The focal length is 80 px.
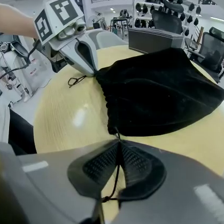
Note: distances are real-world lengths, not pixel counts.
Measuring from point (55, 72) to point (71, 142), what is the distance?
122.6 cm

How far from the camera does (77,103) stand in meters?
0.170

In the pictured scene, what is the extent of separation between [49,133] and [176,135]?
0.229 meters

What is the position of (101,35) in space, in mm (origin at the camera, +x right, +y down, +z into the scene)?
(-108, -634, 501)

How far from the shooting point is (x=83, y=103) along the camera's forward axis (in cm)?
16.7

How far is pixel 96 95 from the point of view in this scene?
0.570 ft

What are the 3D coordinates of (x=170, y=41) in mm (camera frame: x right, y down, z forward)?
(176, -208, 149)

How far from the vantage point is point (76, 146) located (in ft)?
0.400

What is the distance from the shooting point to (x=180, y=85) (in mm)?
141

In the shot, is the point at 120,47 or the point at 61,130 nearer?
the point at 61,130

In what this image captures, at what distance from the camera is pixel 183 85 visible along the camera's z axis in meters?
0.139

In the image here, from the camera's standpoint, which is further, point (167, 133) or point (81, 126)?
point (81, 126)

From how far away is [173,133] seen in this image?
0.110m

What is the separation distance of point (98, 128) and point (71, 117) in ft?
0.195

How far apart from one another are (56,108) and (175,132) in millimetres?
241

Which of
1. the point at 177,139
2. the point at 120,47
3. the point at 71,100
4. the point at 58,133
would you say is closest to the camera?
the point at 177,139

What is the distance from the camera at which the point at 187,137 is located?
0.102 meters
